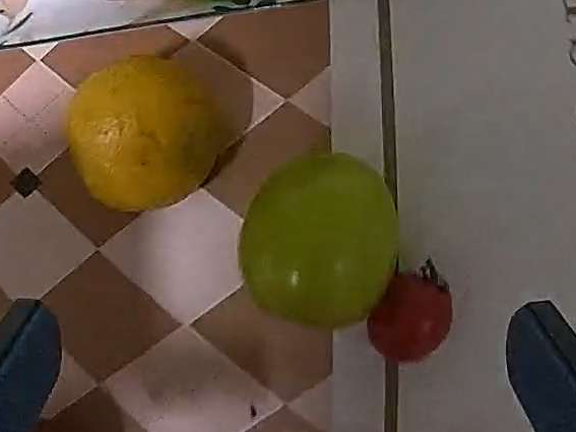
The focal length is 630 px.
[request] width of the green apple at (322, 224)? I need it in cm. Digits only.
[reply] 5.1
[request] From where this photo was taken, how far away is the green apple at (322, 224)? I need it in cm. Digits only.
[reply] 19.1
